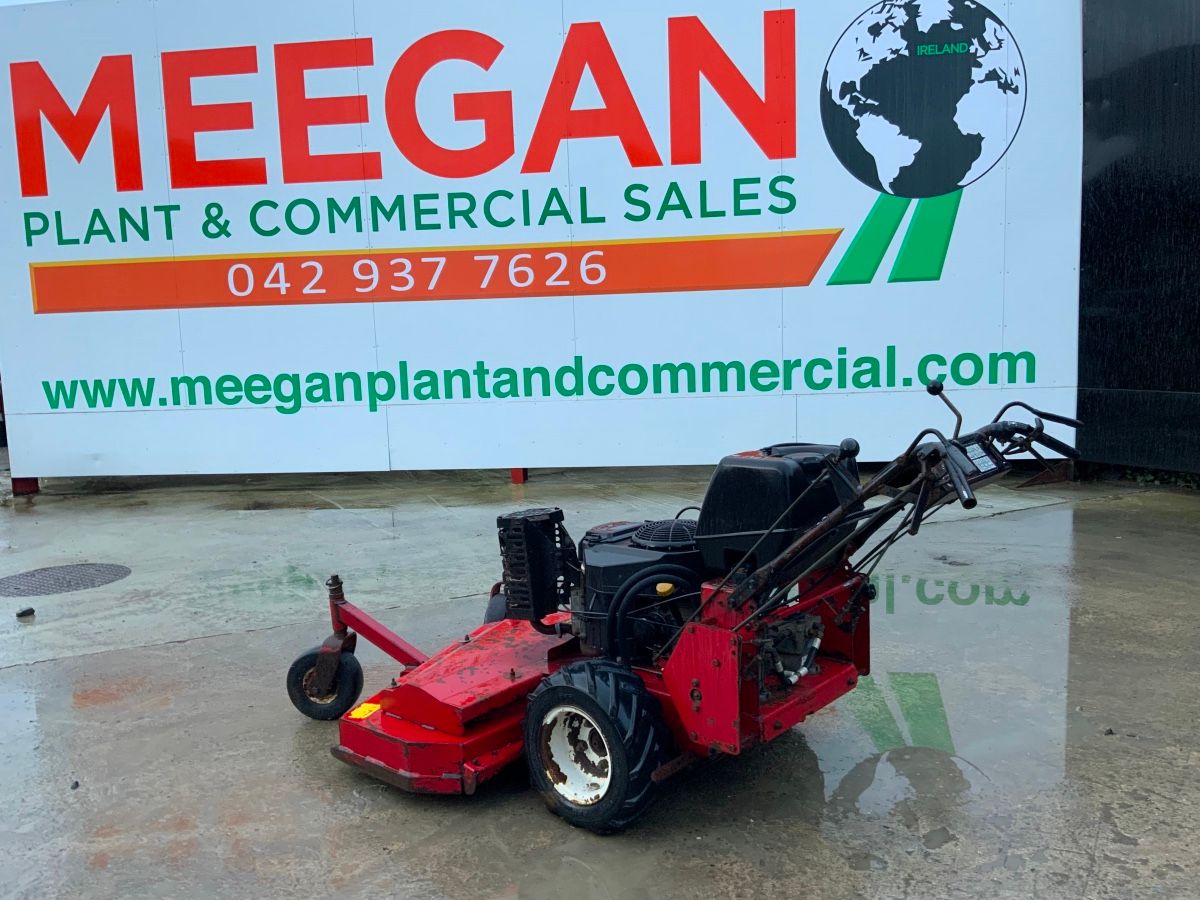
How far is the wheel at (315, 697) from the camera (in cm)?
312.2
